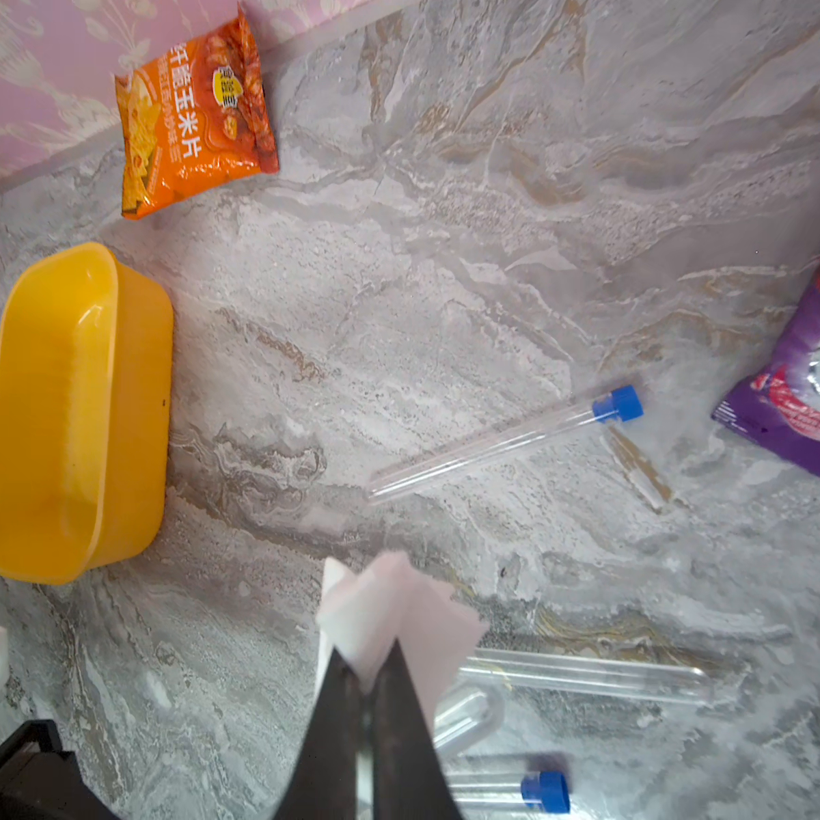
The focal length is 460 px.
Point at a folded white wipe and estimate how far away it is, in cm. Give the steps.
Pixel: (395, 618)
Edges: (359, 680), (419, 571)
Apparent size = sqrt((419 - 359)**2 + (680 - 571)**2) = 124 px
Actual size ~ 2.4 cm
Depth = focal length * actual size / apparent size = 460 * 2.4 / 124 = 8.9 cm
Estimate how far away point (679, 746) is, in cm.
20.9
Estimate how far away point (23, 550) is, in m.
0.392
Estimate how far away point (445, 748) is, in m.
0.256
